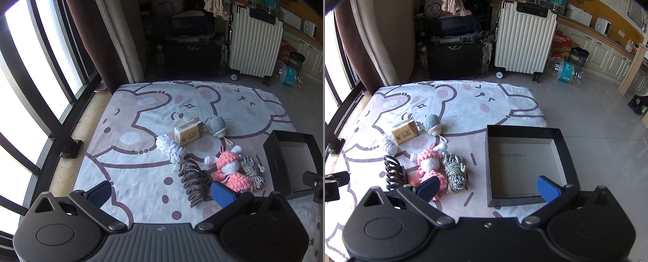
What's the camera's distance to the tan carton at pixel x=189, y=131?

36.7 cm

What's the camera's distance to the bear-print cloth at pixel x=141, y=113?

49.3 cm

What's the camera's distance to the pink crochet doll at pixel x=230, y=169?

30.6 cm

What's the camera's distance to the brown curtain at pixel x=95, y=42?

38.2 cm

